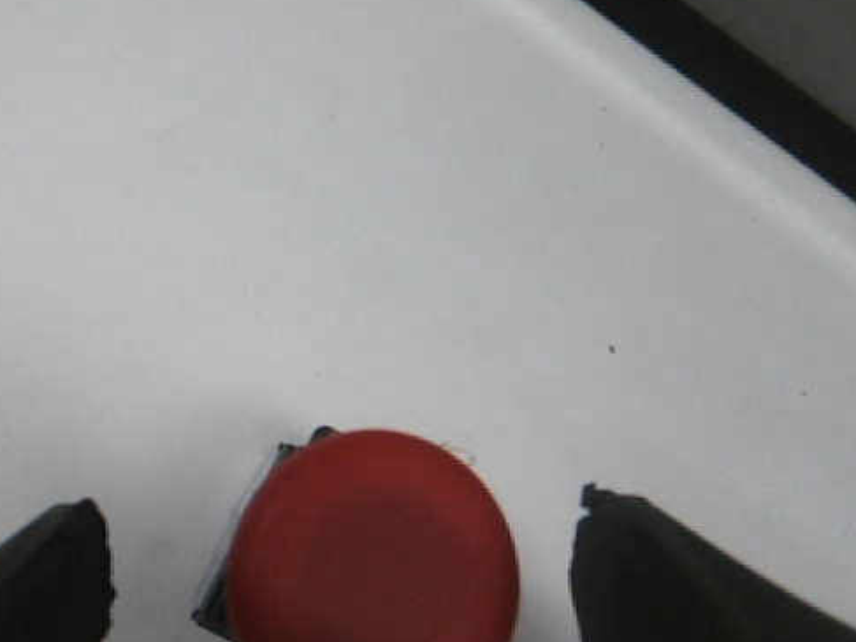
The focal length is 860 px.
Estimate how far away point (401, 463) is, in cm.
11.4
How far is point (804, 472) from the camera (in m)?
0.213
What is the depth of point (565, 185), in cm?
21.5
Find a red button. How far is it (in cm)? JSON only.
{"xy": [371, 579], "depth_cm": 11.0}
